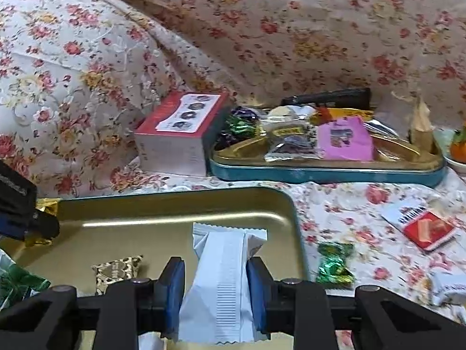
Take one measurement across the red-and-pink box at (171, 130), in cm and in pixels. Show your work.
Physical size ≈ 10.9 cm
Endpoints: (138, 127), (217, 135)
Size in the image = √((217 − 138)² + (135 − 127)²) = 79 px
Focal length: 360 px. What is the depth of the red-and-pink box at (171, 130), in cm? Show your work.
Distance = focal length × physical size ÷ size in the image = 360 × 10.9 ÷ 79 = 49.7 cm
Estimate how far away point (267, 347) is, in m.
0.231
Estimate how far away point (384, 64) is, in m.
0.474
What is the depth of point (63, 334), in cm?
6.7
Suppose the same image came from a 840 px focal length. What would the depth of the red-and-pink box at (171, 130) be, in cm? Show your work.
Distance = focal length × physical size ÷ size in the image = 840 × 10.9 ÷ 79 = 115.9 cm
